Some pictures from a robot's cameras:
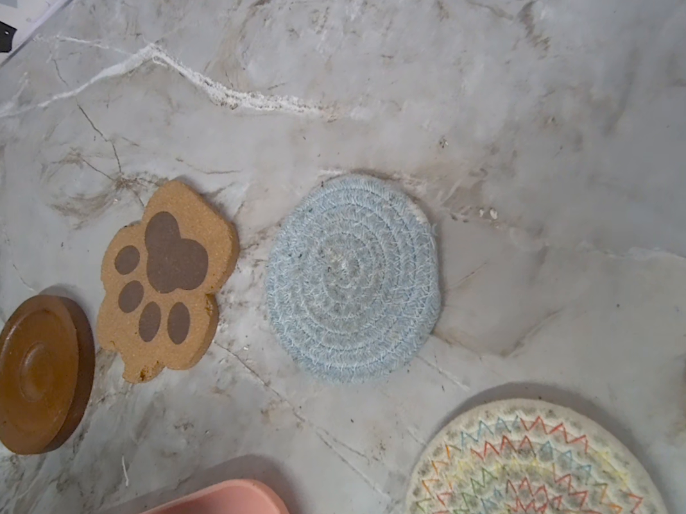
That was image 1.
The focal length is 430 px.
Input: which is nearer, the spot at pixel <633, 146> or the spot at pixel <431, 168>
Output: the spot at pixel <633, 146>
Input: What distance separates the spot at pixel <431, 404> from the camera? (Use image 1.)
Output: 200 mm
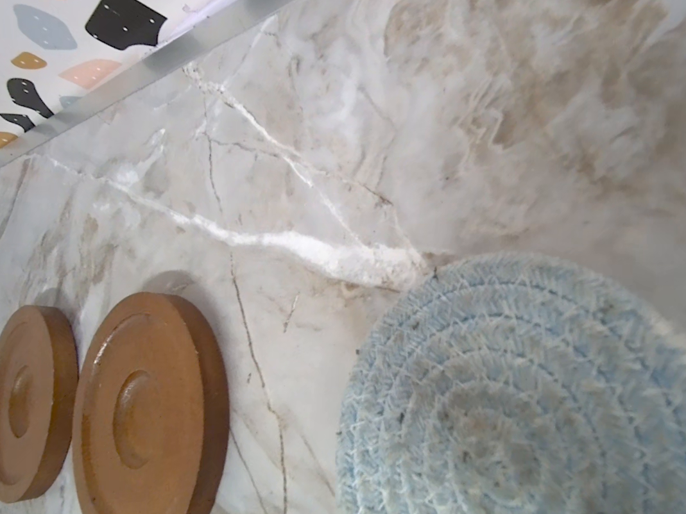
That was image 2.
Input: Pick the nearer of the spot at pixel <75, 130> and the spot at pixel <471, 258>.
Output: the spot at pixel <471, 258>
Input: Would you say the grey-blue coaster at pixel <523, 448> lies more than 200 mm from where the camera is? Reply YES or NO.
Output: NO
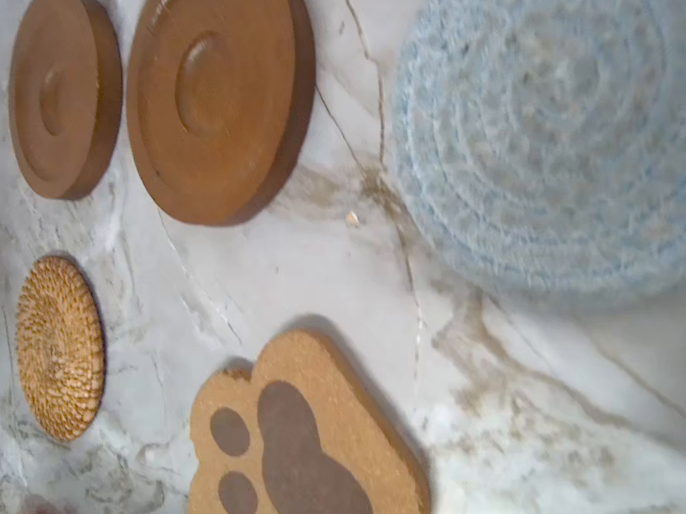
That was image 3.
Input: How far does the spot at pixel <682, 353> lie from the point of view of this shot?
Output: 97 mm
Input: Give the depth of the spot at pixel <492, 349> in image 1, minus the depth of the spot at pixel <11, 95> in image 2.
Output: -204 mm
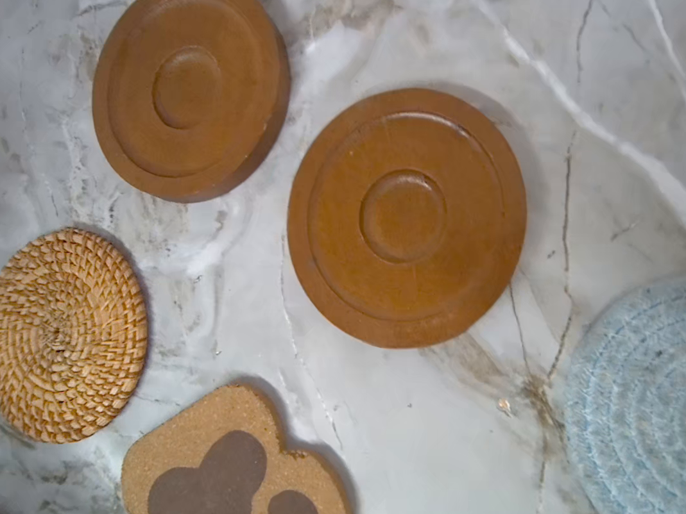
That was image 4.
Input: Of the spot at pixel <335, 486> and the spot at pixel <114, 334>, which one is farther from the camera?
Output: the spot at pixel <114, 334>
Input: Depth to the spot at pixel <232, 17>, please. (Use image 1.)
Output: 328 mm
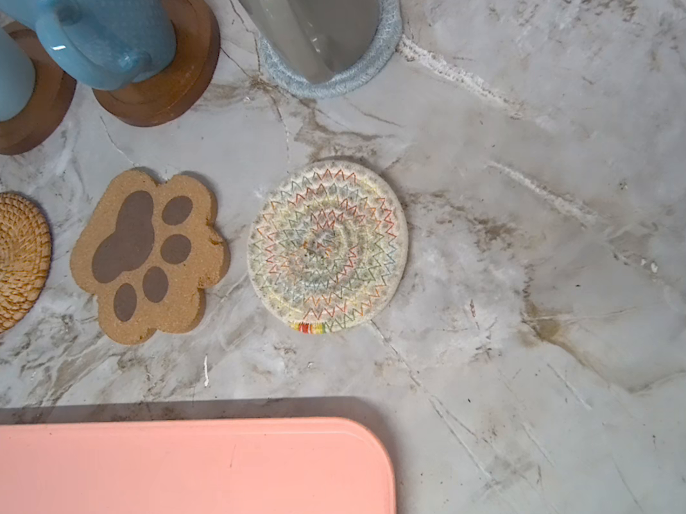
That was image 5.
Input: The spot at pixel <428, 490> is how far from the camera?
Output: 226 mm
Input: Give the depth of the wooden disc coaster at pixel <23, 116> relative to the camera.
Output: 392 mm
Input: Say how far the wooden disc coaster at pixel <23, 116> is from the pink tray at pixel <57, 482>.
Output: 267 mm
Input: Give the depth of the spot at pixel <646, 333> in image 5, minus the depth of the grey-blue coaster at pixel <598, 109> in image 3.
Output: 101 mm
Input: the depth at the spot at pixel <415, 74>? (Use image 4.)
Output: 211 mm
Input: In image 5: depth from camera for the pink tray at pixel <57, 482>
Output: 309 mm
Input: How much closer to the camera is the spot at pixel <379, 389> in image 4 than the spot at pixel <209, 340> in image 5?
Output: 103 mm
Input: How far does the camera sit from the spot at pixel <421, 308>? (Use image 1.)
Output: 208 mm
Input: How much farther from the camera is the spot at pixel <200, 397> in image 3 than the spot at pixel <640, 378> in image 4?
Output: 47 mm
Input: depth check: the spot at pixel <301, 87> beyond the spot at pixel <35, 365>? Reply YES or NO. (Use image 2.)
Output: NO
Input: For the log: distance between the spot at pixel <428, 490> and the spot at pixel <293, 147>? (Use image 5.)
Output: 222 mm
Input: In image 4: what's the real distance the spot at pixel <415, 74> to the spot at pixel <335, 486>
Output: 181 mm
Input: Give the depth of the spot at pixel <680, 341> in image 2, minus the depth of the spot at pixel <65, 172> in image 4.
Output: -187 mm
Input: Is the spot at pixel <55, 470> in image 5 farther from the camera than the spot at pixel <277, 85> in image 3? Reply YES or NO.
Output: YES
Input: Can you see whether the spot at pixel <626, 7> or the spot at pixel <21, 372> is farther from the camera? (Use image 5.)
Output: the spot at pixel <21, 372>
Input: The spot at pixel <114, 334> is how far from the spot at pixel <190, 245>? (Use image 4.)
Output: 58 mm
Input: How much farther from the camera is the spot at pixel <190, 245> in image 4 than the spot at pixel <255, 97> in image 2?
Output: 35 mm
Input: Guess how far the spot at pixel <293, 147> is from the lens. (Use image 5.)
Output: 310 mm
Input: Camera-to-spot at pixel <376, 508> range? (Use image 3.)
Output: 142 mm
